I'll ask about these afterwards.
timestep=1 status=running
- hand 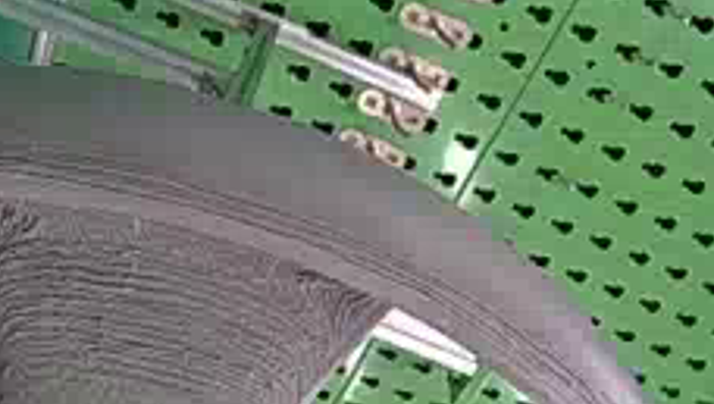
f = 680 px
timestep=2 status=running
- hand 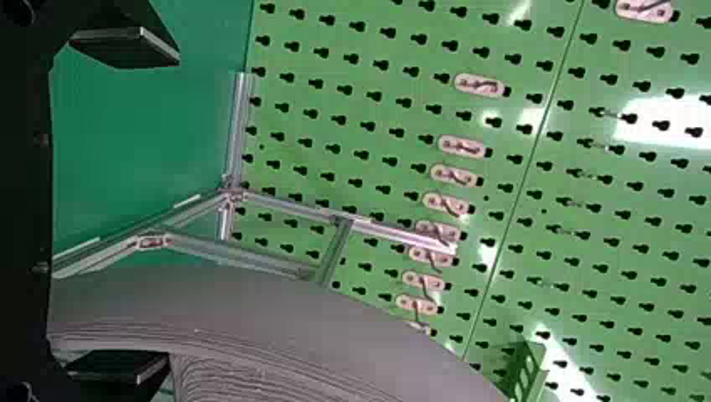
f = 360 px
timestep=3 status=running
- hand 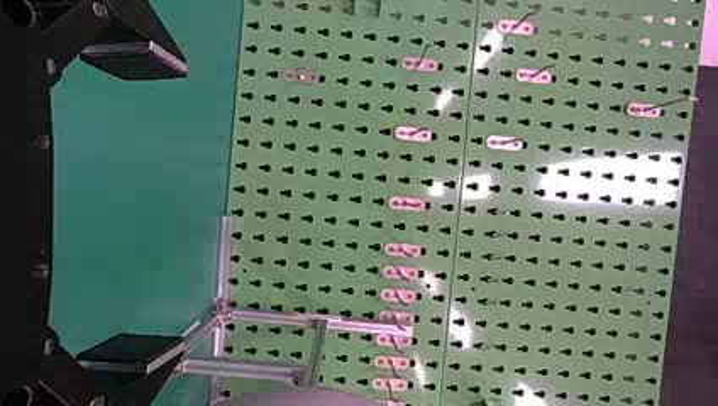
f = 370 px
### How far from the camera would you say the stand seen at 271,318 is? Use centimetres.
77.0 cm

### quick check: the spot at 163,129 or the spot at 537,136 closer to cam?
the spot at 163,129

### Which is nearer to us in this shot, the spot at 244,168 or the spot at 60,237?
the spot at 60,237

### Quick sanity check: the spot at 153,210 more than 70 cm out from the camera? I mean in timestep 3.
no

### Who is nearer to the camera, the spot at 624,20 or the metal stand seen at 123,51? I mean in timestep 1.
the metal stand seen at 123,51

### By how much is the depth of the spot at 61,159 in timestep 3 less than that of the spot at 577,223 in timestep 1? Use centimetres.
48.1 cm

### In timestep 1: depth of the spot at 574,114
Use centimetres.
75.9 cm

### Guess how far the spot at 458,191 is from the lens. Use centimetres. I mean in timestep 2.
61.7 cm

